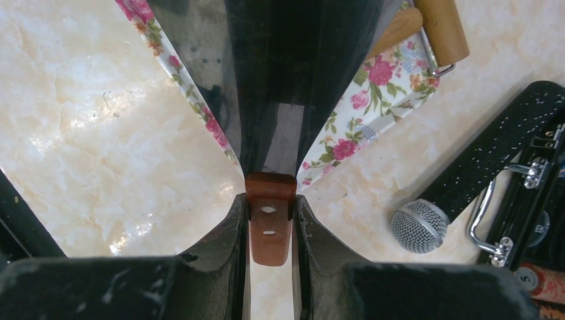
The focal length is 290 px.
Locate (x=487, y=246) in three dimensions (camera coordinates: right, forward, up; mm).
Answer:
(232, 323, -96)

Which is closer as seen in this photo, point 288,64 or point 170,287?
point 170,287

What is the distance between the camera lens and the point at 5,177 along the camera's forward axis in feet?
0.730

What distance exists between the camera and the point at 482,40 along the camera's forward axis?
30.2 cm

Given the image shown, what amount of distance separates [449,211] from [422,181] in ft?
0.148

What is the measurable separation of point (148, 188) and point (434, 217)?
262 mm

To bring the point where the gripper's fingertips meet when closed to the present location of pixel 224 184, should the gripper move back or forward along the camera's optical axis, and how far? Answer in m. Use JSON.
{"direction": "forward", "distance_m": 0.113}

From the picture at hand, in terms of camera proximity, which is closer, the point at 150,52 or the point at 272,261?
the point at 272,261

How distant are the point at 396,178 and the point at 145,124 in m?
0.249

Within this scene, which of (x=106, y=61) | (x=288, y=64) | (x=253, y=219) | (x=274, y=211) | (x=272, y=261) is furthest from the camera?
(x=106, y=61)

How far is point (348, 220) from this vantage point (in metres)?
0.301

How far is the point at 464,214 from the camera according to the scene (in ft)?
1.107

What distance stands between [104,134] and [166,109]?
2.07 inches

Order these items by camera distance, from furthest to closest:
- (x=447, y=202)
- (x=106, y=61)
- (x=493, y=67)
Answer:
(x=493, y=67) → (x=447, y=202) → (x=106, y=61)

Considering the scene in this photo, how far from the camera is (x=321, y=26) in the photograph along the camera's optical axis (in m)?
0.075

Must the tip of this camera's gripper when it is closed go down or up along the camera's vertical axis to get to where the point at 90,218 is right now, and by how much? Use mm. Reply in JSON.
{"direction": "down", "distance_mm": 27}

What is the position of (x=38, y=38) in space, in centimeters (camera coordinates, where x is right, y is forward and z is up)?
(-18.0, 21.0, 9.1)

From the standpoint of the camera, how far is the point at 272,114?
0.326 ft

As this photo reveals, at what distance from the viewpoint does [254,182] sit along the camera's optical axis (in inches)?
4.87

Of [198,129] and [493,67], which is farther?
[493,67]

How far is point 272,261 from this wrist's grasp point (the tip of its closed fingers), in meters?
0.046

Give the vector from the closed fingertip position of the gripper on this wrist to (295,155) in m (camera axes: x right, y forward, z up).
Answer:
(0.009, -0.032, 0.023)

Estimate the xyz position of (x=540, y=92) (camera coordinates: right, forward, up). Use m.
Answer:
(0.269, 0.298, 0.073)

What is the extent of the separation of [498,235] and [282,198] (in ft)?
1.089

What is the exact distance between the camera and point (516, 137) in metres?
0.292

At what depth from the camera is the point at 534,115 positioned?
294 millimetres
